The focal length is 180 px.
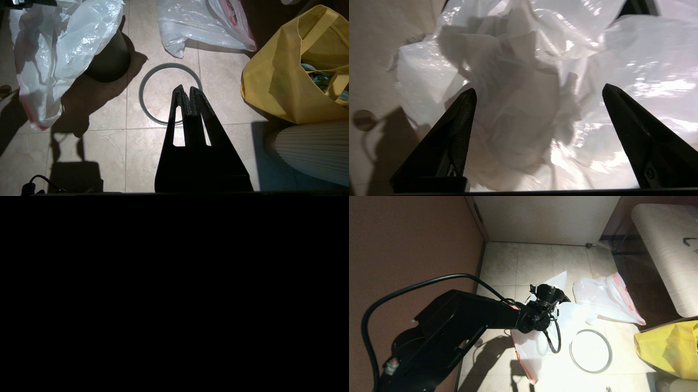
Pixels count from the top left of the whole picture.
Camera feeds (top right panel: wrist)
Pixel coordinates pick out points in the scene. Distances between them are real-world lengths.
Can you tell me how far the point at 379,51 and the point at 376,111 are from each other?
0.154m

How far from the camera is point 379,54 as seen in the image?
1.397 feet

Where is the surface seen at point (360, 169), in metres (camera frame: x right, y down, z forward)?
(-0.450, 0.192, 0.486)

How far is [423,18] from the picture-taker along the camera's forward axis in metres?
0.415

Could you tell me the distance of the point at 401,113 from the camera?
1.514 ft

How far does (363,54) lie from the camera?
1.387ft

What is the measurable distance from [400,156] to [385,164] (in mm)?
48

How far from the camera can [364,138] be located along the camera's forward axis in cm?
46.7

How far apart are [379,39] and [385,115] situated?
19.0 centimetres

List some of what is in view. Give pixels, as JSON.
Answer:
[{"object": "film", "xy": [518, 114]}]

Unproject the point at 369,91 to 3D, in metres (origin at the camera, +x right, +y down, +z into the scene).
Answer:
(-0.384, -0.022, 0.441)

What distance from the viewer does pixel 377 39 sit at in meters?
0.418

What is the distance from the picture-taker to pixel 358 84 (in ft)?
1.428

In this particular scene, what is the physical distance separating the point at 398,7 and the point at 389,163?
408 millimetres

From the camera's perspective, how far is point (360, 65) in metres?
0.427
